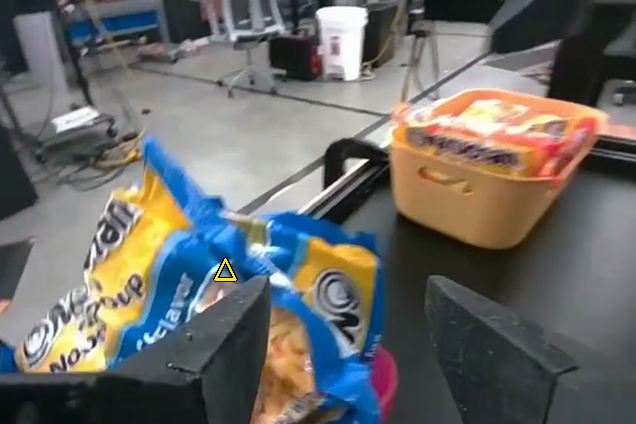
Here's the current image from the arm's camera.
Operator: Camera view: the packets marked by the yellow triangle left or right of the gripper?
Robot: left
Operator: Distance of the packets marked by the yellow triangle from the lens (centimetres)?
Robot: 13.2 cm
